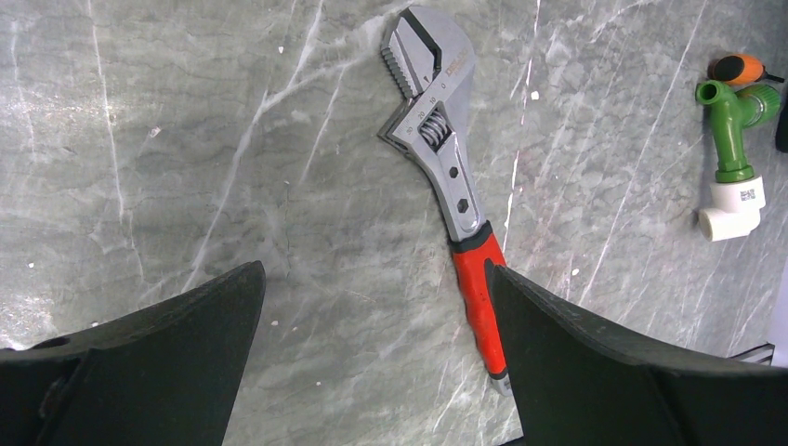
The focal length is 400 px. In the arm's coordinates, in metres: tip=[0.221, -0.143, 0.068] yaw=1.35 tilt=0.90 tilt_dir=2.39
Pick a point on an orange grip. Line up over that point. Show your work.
Orange grip: at (477, 250)
Spot straight below the gripper: (315, 245)
Error right in the picture ~ 0.092 m
Error up in the picture ~ -0.009 m
Picture right, in the arm's axes = (cos(yaw), sin(yaw)) = (cos(1.35), sin(1.35)) = (0.219, 0.976)
Picture up, in the arm's axes = (-sin(yaw), cos(yaw)) = (-0.976, 0.219)
Move = error right * picture right + error up * picture up = 0.092 * (0.219, 0.976) + (-0.009) * (-0.976, 0.219) = (0.029, 0.088) m
New position = tip + move = (0.221, -0.143) + (0.029, 0.088) = (0.250, -0.055) m
Length of the move = sqrt(0.029**2 + 0.088**2) = 0.093 m
Lined up before moving (within 0.02 m)? 0.093 >= 0.02, so no
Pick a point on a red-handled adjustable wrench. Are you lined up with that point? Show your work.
Red-handled adjustable wrench: at (427, 50)
Spot straight below the gripper: (315, 245)
Error right in the picture ~ 0.051 m
Error up in the picture ~ 0.094 m
Picture right, in the arm's axes = (cos(yaw), sin(yaw)) = (cos(1.35), sin(1.35)) = (0.219, 0.976)
Picture up, in the arm's axes = (-sin(yaw), cos(yaw)) = (-0.976, 0.219)
Move = error right * picture right + error up * picture up = 0.051 * (0.219, 0.976) + 0.094 * (-0.976, 0.219) = (-0.081, 0.070) m
New position = tip + move = (0.221, -0.143) + (-0.081, 0.070) = (0.140, -0.073) m
Length of the move = sqrt((-0.081)**2 + 0.070**2) = 0.107 m
Lined up (within 0.02 m)? 0.107 >= 0.02, so no
